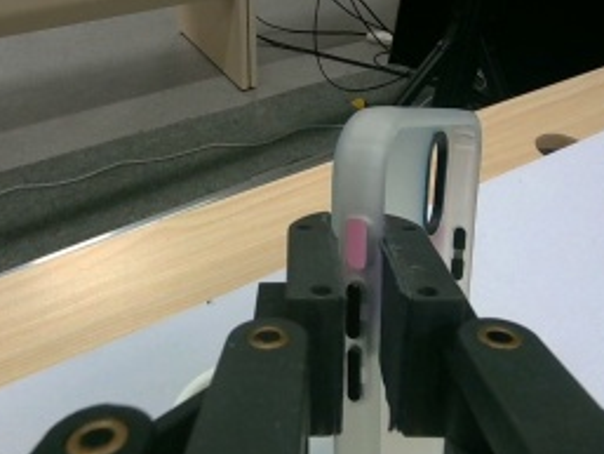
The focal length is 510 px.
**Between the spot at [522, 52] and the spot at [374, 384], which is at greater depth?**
spot at [522, 52]

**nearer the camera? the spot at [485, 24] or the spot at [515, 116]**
spot at [515, 116]

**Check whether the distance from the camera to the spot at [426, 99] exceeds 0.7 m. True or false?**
true

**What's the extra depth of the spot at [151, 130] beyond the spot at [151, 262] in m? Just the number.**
1.18

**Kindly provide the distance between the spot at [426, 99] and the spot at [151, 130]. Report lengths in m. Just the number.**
0.82

